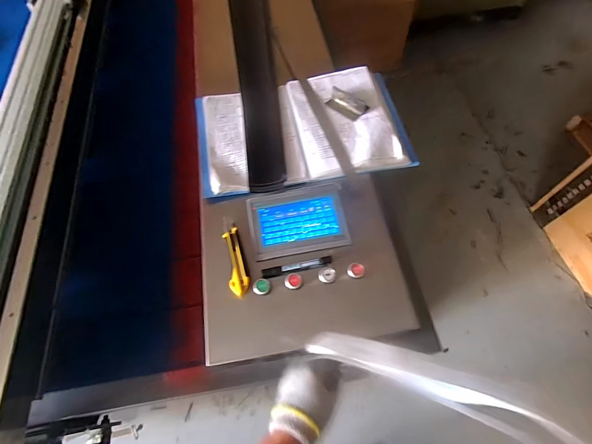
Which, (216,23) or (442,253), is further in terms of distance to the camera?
(442,253)

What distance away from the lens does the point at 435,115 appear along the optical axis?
1.66 meters

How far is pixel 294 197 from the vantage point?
696 mm

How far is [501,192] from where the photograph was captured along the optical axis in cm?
149.7

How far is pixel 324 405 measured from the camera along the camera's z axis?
405 millimetres

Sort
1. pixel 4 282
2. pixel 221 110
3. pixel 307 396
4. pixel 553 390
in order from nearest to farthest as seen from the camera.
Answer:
pixel 307 396, pixel 4 282, pixel 221 110, pixel 553 390

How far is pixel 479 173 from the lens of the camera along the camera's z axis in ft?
5.00

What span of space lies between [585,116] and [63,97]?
2197mm

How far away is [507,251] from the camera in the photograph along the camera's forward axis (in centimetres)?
135.5

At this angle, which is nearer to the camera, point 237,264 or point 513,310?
point 237,264

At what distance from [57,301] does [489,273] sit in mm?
1434

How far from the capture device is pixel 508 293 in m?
1.30

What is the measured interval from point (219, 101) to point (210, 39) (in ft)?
0.87

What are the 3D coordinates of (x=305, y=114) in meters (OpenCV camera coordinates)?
(0.022, -0.262, 0.784)

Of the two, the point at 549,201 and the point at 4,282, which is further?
the point at 549,201

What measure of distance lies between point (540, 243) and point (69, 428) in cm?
165.3

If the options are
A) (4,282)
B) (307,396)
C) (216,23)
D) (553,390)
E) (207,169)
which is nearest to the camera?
(307,396)

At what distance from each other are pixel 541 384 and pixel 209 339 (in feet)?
4.19

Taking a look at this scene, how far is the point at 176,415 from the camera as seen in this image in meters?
1.08

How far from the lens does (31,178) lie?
62.2 cm

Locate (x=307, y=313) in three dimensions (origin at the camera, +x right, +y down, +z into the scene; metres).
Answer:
(0.022, 0.166, 0.588)

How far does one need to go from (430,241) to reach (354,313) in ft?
3.04

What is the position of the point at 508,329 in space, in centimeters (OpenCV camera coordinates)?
(82.8, 41.8, 125.8)
